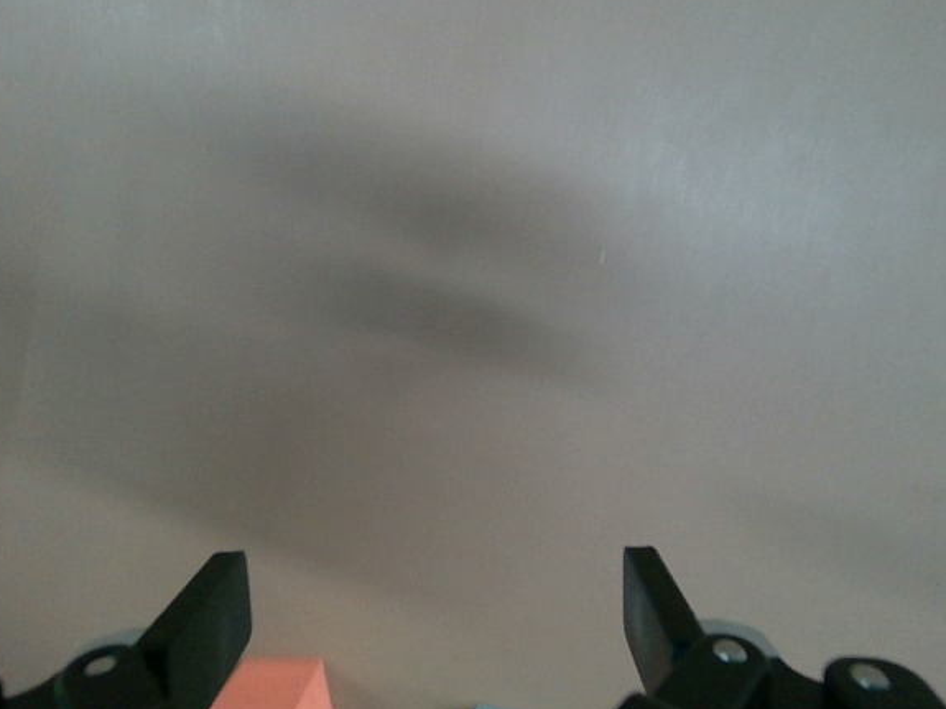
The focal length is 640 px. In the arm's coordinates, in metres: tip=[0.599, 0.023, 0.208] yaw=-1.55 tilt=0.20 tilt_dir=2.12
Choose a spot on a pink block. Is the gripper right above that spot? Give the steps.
Pink block: pixel (283, 685)
Where the gripper would land: (520, 351)
Gap right in the picture ≈ -0.152 m
Gap up in the picture ≈ -0.226 m
Picture right, in the arm's axes = (cos(yaw), sin(yaw)) = (cos(-1.55), sin(-1.55)) = (0.021, -1.000)
Picture up, in the arm's axes = (-sin(yaw), cos(yaw)) = (1.000, 0.021)
Move = gap right * picture right + gap up * picture up = -0.152 * (0.021, -1.000) + (-0.226) * (1.000, 0.021) = (-0.229, 0.147) m
Goal = tip + move = (0.599, 0.023) + (-0.229, 0.147) = (0.370, 0.170) m
Distance to move = sqrt((-0.229)^2 + 0.147^2) = 0.272 m
Lined up (within 0.02 m)? 0.272 >= 0.02, so no
